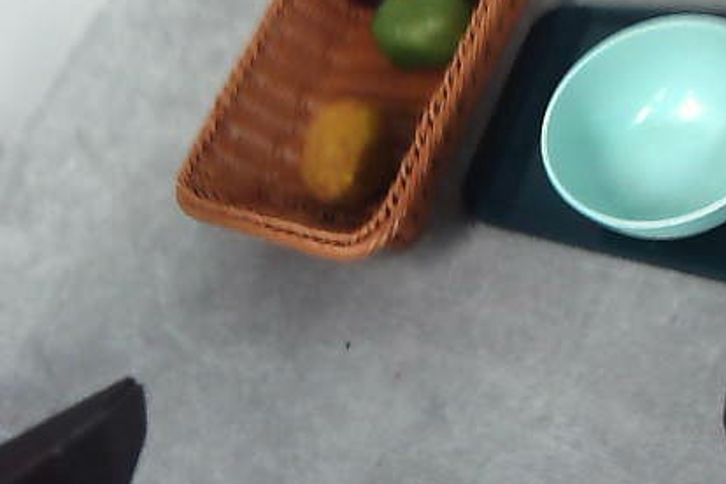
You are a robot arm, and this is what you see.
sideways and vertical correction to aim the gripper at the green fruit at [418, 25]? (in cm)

left: 1.1 / up: 0.1

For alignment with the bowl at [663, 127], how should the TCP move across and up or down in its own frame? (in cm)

right: 12.6 / down: 4.2

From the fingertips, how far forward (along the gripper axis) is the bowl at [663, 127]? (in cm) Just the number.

32.0

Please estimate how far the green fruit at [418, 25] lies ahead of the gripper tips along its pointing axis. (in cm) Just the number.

40.4

